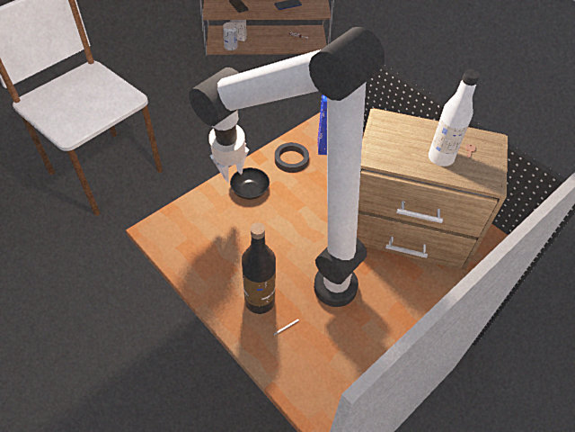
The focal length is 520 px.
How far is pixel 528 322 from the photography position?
85.91 inches

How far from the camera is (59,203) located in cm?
250.1

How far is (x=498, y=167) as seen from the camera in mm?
1185

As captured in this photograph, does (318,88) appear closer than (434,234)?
Yes

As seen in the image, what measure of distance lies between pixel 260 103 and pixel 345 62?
0.768ft

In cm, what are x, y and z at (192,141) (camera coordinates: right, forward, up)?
(-50.7, 278.3, 39.6)

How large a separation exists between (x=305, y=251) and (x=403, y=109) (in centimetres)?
63.8

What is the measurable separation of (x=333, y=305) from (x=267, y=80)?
60.6cm

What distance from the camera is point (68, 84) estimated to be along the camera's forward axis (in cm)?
233.5

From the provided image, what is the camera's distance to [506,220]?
1.622m

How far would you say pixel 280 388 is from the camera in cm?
116.3

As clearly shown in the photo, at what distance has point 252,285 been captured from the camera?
3.838ft

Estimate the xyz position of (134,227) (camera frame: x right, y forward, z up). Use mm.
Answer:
(-419, 1423, -31)

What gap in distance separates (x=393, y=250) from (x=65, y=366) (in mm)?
1396

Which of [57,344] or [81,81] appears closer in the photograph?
[57,344]

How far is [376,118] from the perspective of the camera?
4.190 feet

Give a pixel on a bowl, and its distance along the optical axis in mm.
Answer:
[250,184], 1525 mm

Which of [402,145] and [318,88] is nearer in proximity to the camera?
[318,88]

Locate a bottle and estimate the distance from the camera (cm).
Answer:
(454, 121), 108.2 cm
